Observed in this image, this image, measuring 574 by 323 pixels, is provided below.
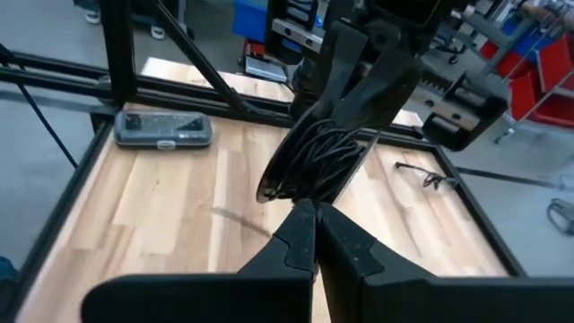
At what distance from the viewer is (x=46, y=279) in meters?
0.322

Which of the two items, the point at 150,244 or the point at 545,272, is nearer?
the point at 150,244

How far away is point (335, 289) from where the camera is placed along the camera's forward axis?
0.078m

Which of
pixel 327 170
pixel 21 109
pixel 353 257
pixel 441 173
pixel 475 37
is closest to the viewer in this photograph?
pixel 353 257

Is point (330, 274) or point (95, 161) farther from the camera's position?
point (95, 161)

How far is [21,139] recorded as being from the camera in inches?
50.47

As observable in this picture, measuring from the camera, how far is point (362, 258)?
2.52 inches

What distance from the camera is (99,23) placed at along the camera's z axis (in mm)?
2099

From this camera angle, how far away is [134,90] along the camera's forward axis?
547 mm

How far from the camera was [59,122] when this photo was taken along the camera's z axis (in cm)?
140.8

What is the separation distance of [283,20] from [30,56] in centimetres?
58.2

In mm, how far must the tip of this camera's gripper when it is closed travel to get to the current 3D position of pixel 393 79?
112

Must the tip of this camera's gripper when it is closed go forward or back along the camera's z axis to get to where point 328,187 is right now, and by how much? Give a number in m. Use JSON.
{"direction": "forward", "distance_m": 0.052}

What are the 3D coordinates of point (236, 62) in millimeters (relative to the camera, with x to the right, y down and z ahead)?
(-412, -790, 2276)

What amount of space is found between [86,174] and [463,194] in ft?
2.385

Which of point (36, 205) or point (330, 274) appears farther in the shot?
point (36, 205)

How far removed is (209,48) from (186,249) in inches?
87.78

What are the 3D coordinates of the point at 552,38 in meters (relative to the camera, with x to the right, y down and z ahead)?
(2.297, -1.089, 2.513)

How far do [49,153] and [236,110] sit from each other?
3.817 ft

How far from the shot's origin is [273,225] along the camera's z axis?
0.458 meters

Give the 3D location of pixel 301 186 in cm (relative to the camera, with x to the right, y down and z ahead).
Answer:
(0.7, 1.3, 16.1)

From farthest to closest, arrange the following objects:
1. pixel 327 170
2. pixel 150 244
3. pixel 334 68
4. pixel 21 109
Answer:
1. pixel 21 109
2. pixel 150 244
3. pixel 334 68
4. pixel 327 170

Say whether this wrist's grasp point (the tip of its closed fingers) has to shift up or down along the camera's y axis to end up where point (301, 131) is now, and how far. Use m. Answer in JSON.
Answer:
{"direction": "up", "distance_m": 0.036}

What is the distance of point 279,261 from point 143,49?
237.2 cm

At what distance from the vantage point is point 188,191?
45.7 centimetres

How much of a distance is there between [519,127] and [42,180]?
352.0cm

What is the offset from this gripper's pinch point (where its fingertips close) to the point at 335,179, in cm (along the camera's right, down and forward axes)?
(1.5, -0.9, 5.1)
